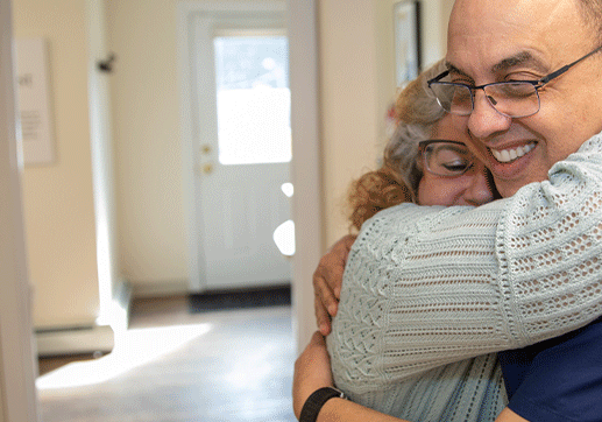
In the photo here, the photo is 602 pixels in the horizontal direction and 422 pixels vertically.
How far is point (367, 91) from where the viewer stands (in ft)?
7.40

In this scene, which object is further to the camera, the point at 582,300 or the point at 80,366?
the point at 80,366

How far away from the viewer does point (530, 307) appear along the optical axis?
2.52 feet

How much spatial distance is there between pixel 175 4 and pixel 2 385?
15.1 feet

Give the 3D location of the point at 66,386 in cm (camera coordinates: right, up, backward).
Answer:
(-139, -105, -478)

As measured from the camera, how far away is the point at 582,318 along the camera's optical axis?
759 millimetres

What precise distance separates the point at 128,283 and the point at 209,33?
227 centimetres

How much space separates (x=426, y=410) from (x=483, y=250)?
307 mm

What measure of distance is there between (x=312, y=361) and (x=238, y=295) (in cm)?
563

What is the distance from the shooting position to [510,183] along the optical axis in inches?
41.3

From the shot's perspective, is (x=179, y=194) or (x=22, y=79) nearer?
(x=22, y=79)

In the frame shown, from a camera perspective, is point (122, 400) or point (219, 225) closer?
point (122, 400)

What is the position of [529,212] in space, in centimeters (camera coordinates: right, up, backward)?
(24, 0, -78)

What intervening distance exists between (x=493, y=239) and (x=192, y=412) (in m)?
3.70

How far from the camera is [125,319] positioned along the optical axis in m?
5.92

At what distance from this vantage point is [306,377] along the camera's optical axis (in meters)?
1.13

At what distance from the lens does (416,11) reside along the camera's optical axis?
5850 mm

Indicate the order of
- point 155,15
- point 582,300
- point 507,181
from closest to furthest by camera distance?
point 582,300 < point 507,181 < point 155,15

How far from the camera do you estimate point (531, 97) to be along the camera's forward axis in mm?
954

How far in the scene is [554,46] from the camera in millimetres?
924

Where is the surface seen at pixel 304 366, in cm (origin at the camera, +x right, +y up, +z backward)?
(1, -24, -116)

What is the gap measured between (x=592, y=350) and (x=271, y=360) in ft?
14.1

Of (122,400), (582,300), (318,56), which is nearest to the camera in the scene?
(582,300)
